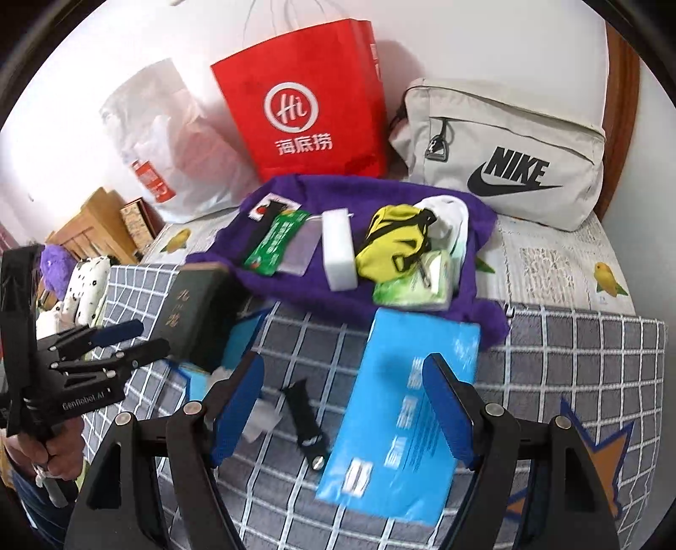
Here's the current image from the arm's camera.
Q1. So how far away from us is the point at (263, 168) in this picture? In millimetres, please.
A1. 417 millimetres

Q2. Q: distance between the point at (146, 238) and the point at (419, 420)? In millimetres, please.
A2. 977 millimetres

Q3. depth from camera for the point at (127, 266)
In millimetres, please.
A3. 394 millimetres

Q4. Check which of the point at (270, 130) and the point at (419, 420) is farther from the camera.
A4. the point at (270, 130)

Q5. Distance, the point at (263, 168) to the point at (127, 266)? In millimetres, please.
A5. 343 millimetres

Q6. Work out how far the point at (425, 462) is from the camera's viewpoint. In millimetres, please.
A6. 134 millimetres

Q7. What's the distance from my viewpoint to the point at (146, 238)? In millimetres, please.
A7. 720 millimetres

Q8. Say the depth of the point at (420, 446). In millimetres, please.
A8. 141 millimetres

